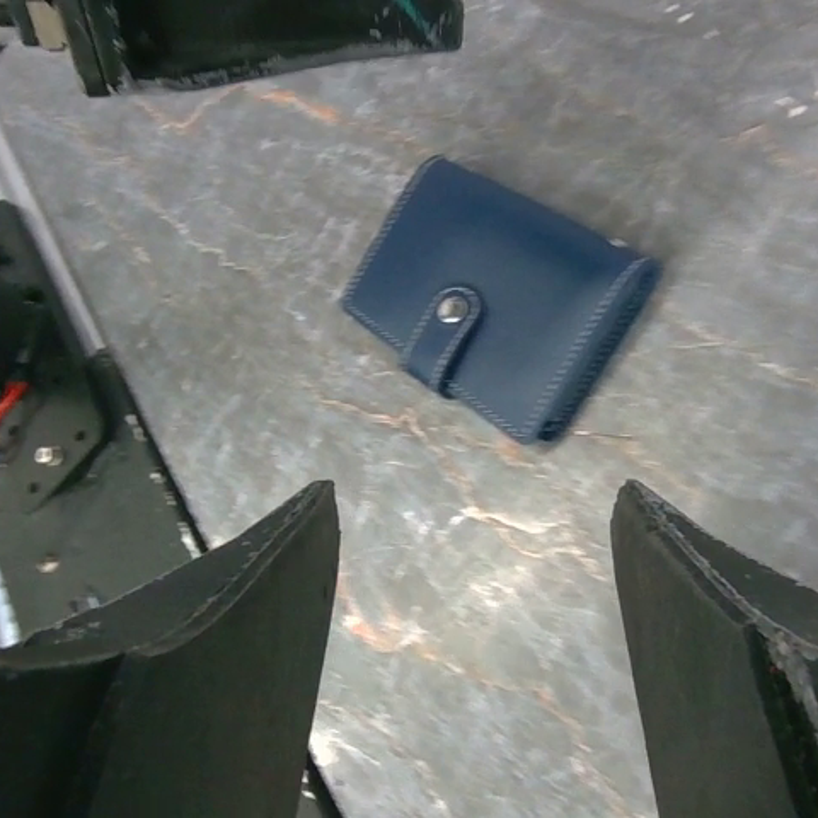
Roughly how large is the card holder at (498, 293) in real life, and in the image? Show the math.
Actual size ≈ 7.8 cm
Edges: (438, 394), (546, 208)
Apparent size = √((546 − 438)² + (394 − 208)²) = 215 px
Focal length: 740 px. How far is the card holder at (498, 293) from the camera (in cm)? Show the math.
Distance = focal length × actual size / apparent size = 740 × 7.8 / 215 = 26.8 cm
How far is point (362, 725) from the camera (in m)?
0.275
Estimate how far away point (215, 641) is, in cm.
7.9
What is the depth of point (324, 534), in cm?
13.1
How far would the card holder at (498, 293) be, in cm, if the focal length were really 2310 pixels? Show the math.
Distance = focal length × actual size / apparent size = 2310 × 7.8 / 215 = 83.8 cm
